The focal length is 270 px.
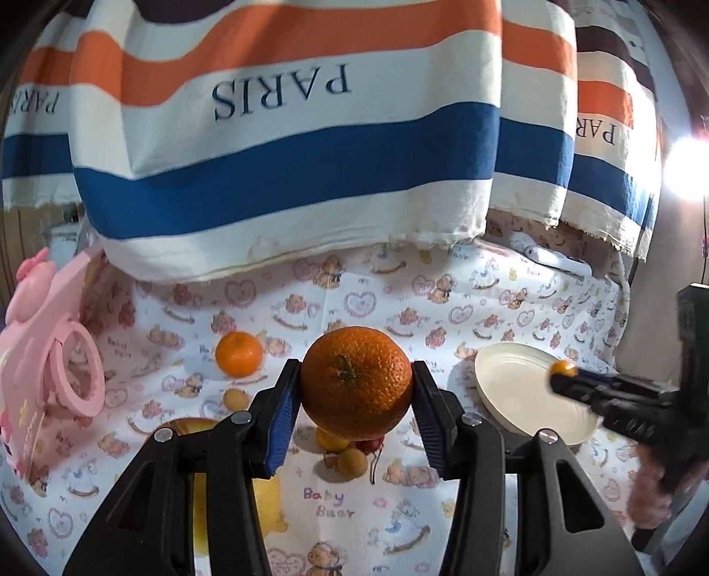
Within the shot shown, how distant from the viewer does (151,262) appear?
0.176 m

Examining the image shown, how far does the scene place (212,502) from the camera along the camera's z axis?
4.1 centimetres

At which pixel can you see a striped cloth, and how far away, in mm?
(284, 146), 194 mm

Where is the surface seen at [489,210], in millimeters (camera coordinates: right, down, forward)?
(237, -148, 415)

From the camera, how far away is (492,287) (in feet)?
1.034

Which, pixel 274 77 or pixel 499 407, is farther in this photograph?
pixel 499 407

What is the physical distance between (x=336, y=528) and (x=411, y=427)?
12.3cm

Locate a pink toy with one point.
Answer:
(40, 368)

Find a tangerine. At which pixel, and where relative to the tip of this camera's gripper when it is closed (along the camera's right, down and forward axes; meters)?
(238, 355), offset (-0.111, 0.023, 0.113)

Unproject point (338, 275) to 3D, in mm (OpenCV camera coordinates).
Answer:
(-16, -22, 287)

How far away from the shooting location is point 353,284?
294 millimetres

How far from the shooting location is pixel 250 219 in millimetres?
206

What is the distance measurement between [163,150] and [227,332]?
0.204 meters

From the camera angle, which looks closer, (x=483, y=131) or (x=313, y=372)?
(x=313, y=372)

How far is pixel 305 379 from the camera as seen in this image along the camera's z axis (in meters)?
0.106

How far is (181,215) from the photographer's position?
0.626ft

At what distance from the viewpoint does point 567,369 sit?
0.162 meters

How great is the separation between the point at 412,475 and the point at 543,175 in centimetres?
31.4

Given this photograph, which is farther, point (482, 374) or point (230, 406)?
point (482, 374)

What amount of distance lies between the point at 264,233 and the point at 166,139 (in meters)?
0.128

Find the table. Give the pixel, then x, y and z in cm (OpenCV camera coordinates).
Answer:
(510,306), at (22.1, 1.5, 33.8)
